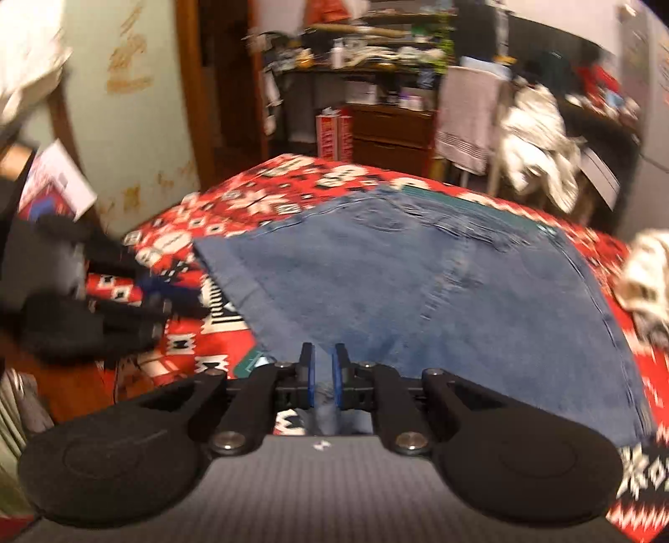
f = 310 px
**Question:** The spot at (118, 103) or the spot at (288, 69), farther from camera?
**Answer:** the spot at (288, 69)

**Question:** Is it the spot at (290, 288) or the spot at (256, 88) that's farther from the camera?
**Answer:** the spot at (256, 88)

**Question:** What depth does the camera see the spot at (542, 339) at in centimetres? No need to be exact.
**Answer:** 24 centimeters

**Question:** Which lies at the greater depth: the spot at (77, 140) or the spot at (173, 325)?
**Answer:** the spot at (77, 140)

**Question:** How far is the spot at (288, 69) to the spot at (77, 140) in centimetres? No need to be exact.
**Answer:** 140 centimeters

